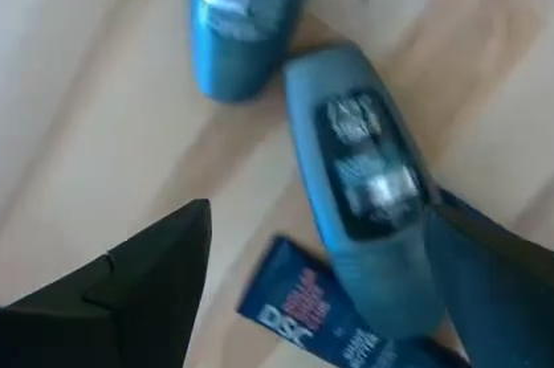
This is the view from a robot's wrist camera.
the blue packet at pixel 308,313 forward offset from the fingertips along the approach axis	7.8 cm
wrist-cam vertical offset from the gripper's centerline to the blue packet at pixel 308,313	down 9.9 cm
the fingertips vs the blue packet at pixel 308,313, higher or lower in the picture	higher
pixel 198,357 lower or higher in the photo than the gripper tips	lower
